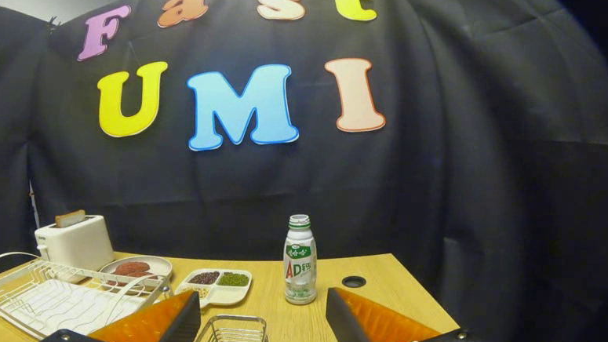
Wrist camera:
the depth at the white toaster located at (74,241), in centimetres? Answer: Looks like 41 cm.
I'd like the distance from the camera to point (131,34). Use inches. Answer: Depth: 29 in.
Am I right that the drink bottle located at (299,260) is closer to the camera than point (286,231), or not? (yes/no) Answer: Yes
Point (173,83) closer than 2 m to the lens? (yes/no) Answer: Yes
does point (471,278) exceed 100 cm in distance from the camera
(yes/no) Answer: No
